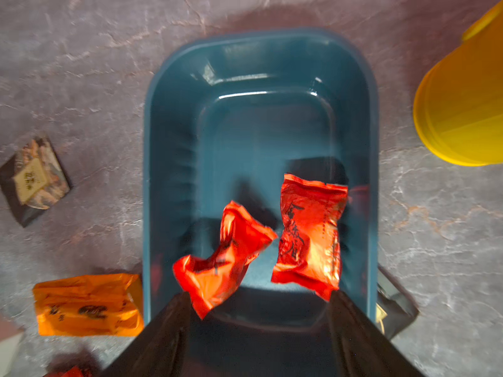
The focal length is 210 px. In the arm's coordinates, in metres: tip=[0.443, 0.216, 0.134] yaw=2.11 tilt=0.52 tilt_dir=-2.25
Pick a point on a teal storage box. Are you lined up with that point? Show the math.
Teal storage box: at (148, 163)
Going straight down, the gripper lands at: (277, 249)
Offset right in the image ≈ -0.093 m
Offset up in the image ≈ 0.066 m
Image right, in the arm's axes = (cos(yaw), sin(yaw)) = (cos(2.11), sin(2.11)) = (-0.513, 0.858)
Image up, in the arm's axes = (-sin(yaw), cos(yaw)) = (-0.858, -0.513)
Move = offset right · image right + offset up · image up = -0.093 · (-0.513, 0.858) + 0.066 · (-0.858, -0.513) = (-0.009, -0.114) m
Goal = tip + move = (0.443, 0.216) + (-0.009, -0.114) = (0.434, 0.102) m
Distance to move = √((-0.009)² + (-0.114)²) = 0.114 m
Lined up (within 0.02 m)? 0.114 ≥ 0.02, so no
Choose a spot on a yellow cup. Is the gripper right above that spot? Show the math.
Yellow cup: at (494, 97)
Going straight down, the gripper lands at: (277, 249)
Offset right in the image ≈ 0.122 m
Offset up in the image ≈ 0.096 m
Image right, in the arm's axes = (cos(yaw), sin(yaw)) = (cos(2.11), sin(2.11)) = (-0.513, 0.858)
Image up, in the arm's axes = (-sin(yaw), cos(yaw)) = (-0.858, -0.513)
Move = offset right · image right + offset up · image up = 0.122 · (-0.513, 0.858) + 0.096 · (-0.858, -0.513) = (-0.145, 0.055) m
Goal = tip + move = (0.443, 0.216) + (-0.145, 0.055) = (0.298, 0.271) m
Distance to move = √((-0.145)² + 0.055²) = 0.155 m
Lined up (within 0.02 m)? 0.155 ≥ 0.02, so no
